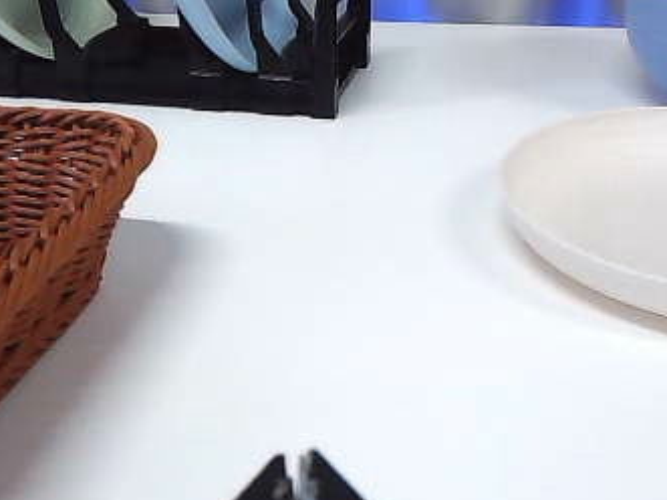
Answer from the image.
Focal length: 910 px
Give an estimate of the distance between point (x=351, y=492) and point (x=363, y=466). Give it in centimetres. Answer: About 18.8 cm apart.
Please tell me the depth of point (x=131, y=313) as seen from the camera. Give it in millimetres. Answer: Looks like 380 mm.
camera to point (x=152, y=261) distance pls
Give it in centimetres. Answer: Roughly 42.0 cm from the viewpoint.
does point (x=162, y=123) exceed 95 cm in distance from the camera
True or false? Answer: false
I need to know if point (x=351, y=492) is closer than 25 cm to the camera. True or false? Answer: true
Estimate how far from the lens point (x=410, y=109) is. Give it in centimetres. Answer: Around 59.6 cm.
